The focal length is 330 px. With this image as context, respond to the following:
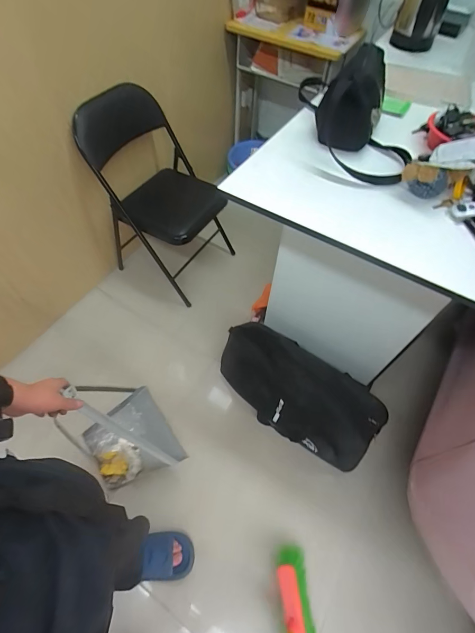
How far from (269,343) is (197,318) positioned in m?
0.56

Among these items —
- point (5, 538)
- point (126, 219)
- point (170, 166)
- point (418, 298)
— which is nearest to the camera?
point (5, 538)

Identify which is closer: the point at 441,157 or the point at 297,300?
the point at 441,157

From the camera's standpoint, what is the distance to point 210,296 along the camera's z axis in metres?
1.70

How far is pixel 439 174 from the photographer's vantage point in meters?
0.68

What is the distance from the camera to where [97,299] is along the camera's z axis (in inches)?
61.70

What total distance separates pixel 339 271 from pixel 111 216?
0.98m

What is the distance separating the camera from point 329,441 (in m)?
1.14

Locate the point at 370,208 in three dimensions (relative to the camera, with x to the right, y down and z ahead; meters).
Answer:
(0.319, -0.259, 0.789)

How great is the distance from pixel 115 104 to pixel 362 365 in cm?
137.0

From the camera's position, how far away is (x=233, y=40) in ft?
5.15

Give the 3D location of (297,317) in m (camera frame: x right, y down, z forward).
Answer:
(0.232, 0.003, 1.272)

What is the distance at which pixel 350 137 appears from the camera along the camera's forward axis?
2.636 feet

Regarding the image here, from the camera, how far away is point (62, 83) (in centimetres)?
103.2

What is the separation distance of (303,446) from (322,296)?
22.54 inches

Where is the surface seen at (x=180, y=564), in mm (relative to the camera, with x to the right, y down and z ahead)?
(-182, 786, 1045)

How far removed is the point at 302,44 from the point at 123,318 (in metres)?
1.64

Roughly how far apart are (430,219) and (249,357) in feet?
2.42

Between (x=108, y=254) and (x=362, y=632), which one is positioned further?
(x=108, y=254)

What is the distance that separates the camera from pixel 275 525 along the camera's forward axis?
117.8 cm

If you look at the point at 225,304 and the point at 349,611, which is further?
the point at 225,304

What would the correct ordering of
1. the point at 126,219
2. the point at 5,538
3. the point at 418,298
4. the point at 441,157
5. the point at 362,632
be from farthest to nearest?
the point at 126,219, the point at 362,632, the point at 418,298, the point at 441,157, the point at 5,538

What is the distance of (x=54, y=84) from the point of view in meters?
1.00
